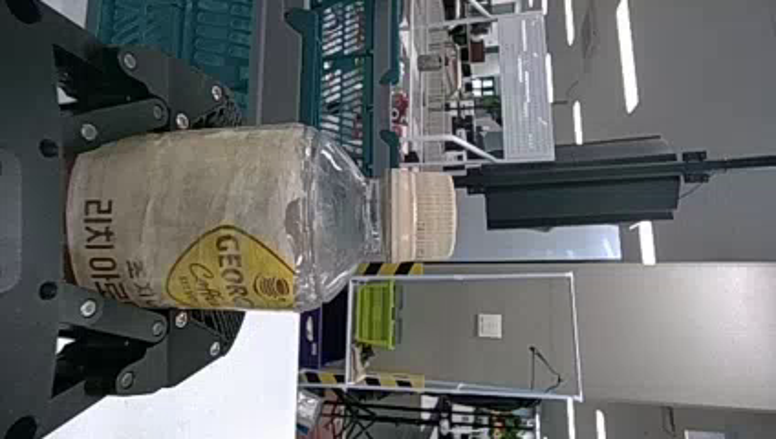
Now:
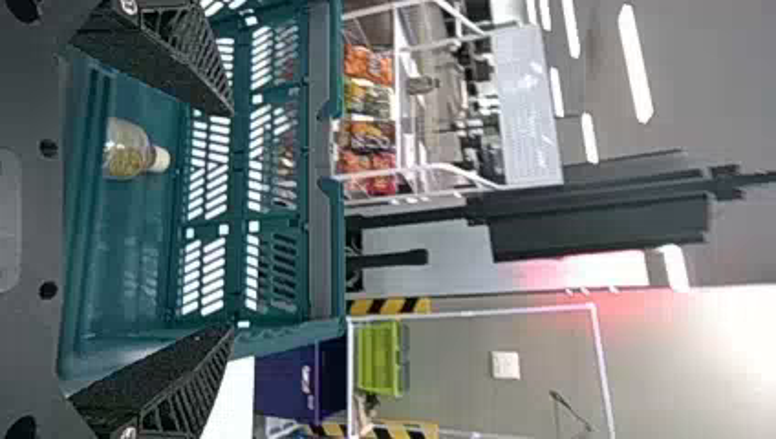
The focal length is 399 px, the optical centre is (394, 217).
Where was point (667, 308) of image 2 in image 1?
[637, 279]
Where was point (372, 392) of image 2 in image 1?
[368, 344]
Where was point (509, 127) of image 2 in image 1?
[509, 107]
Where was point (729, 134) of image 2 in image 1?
[706, 127]
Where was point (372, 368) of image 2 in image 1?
[369, 322]
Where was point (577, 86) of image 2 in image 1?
[570, 74]
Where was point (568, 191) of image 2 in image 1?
[560, 167]
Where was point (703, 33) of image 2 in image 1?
[692, 30]
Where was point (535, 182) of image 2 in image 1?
[529, 158]
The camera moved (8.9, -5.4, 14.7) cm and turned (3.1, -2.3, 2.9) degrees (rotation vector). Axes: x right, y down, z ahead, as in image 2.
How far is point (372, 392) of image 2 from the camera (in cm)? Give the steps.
In image 1: (368, 344)
Lens distortion: small
Without the rotation = (368, 344) rotated by (-3.1, 2.3, -2.9) degrees = (391, 369)
Parallax in y = 369 - 392 = -23 px
Pixels from centre = 369 - 217 = 152 px
Depth = (focal length * move down - pixels from centre * move ahead) / parallax = (399 * (-5.4) - 152 * 14.7) / (-23) = (-2154.6 - 2234.4) / (-23) = -4389 / (-23) = 190.8 cm
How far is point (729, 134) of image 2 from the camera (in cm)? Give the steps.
In image 1: (706, 127)
Lens distortion: small
Without the rotation = (706, 127) rotated by (-3.1, 2.3, -2.9) degrees = (724, 131)
Parallax in x = 724 - 729 = -5 px, too small to triangulate
Estimated depth ~ 280.0 cm
